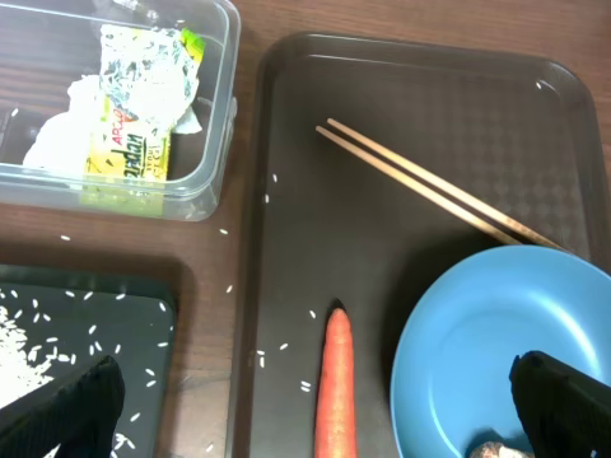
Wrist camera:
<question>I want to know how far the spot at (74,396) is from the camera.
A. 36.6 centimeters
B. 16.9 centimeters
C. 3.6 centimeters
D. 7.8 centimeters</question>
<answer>D</answer>
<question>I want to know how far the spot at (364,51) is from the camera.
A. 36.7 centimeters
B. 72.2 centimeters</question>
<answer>A</answer>
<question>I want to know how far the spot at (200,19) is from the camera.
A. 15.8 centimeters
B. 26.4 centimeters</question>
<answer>B</answer>
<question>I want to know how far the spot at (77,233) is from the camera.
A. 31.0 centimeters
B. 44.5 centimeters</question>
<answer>A</answer>
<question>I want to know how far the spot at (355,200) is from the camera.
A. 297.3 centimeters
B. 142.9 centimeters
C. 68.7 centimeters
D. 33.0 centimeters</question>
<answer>D</answer>
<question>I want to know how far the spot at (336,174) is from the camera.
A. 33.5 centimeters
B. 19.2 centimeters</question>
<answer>A</answer>
